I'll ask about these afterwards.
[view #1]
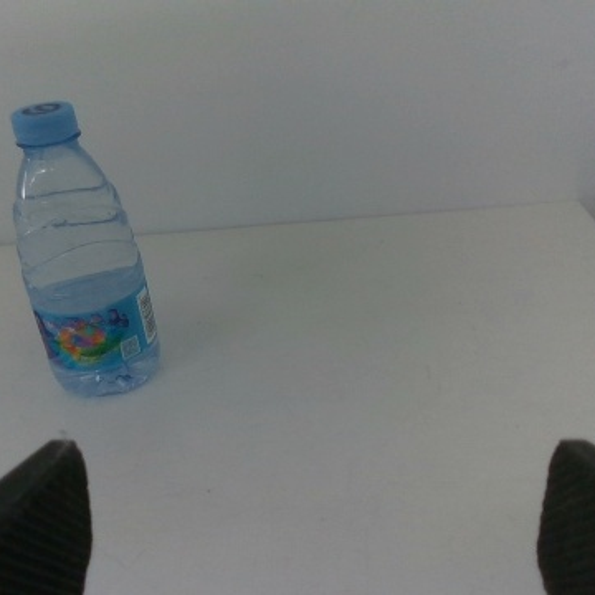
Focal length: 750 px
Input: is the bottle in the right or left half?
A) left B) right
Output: A
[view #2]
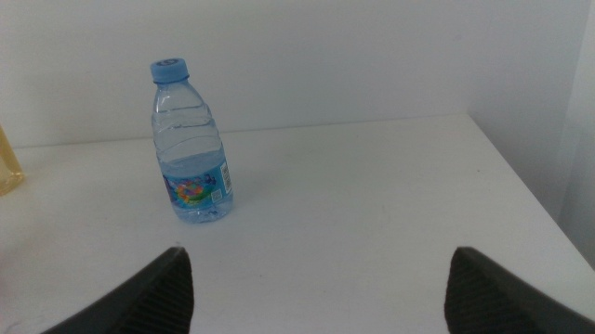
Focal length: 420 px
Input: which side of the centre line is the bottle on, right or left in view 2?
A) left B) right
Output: A
